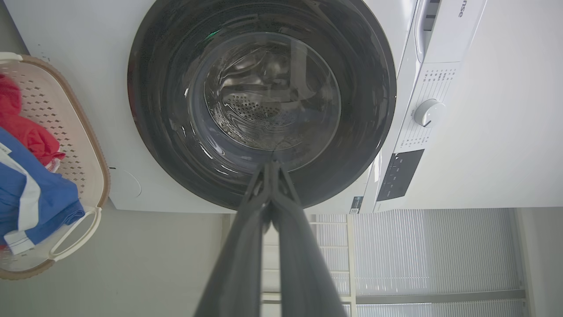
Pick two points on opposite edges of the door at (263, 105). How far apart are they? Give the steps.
True span ≈ 49.4 cm
Edge pixels: (129, 105), (394, 105)
Span in pixels = 394 - 129 = 265 px
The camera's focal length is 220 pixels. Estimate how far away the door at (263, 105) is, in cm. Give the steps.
Depth = focal length * true span / span in pixels = 220 * 49.4 / 265 = 41.0 cm
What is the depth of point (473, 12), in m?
0.345
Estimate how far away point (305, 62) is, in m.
0.409
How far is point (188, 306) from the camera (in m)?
1.120
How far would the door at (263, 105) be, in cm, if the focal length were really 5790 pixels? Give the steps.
Depth = focal length * true span / span in pixels = 5790 * 49.4 / 265 = 1079.3 cm
